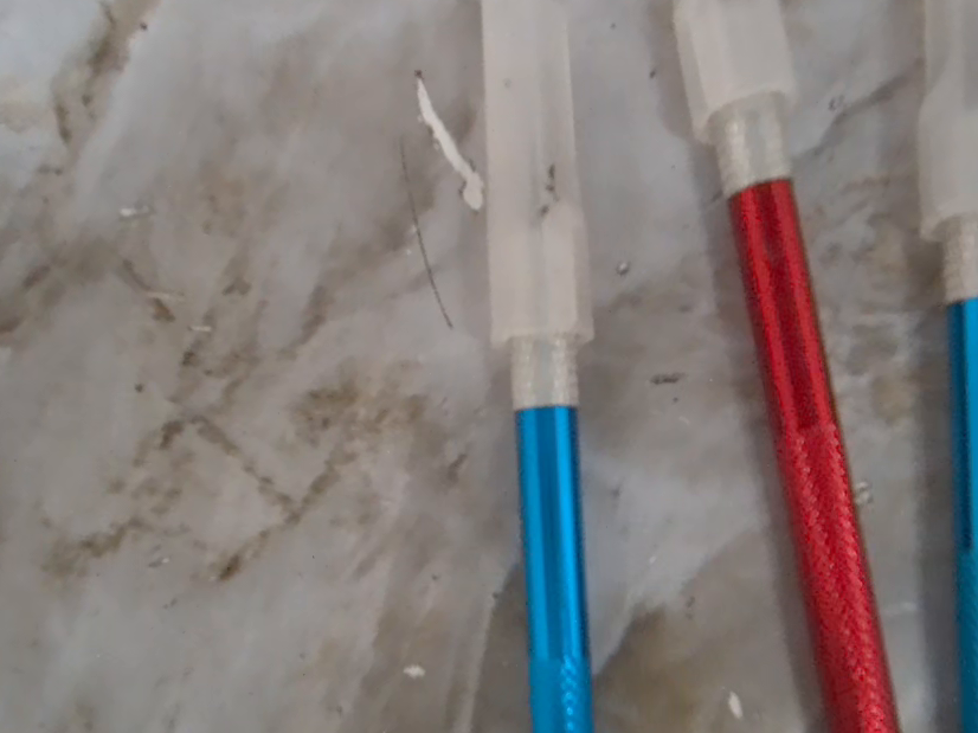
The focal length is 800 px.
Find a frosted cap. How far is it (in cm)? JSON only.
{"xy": [528, 156], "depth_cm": 10.2}
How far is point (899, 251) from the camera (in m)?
0.099
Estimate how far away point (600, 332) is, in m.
0.104
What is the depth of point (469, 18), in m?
0.108
